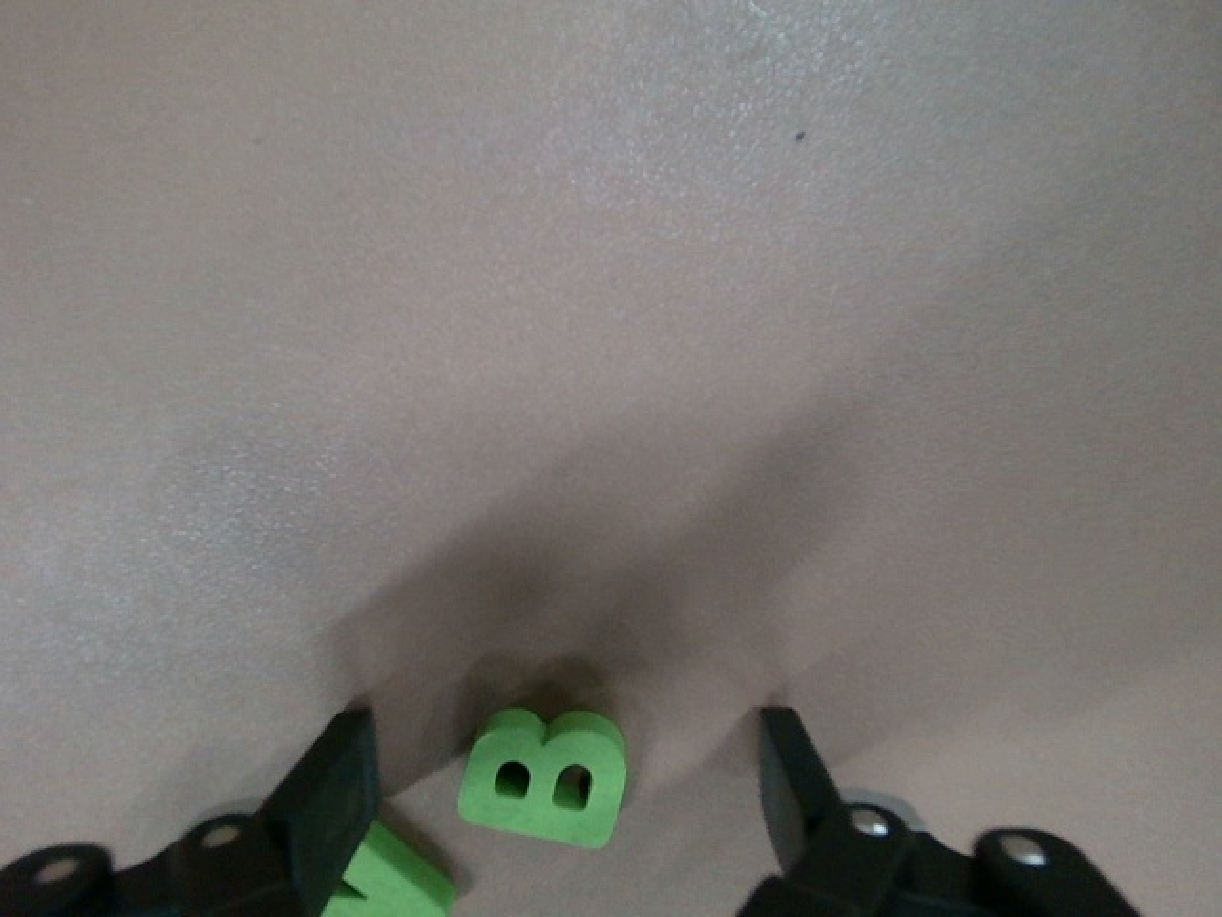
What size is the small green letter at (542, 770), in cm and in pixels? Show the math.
Physical size ≈ 3.0 cm
Edges: (469, 755), (623, 787)
Size in pixels = √((623 - 469)² + (787 - 755)²) = 157 px
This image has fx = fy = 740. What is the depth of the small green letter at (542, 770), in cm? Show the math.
Distance = focal length · physical size / size in pixels = 740 · 3.0 / 157 = 14.1 cm
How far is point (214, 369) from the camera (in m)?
0.136
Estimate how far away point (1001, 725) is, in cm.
15.0
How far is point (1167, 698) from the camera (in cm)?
14.8
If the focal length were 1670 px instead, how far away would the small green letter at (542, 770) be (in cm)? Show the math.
Distance = focal length · physical size / size in pixels = 1670 · 3.0 / 157 = 31.9 cm
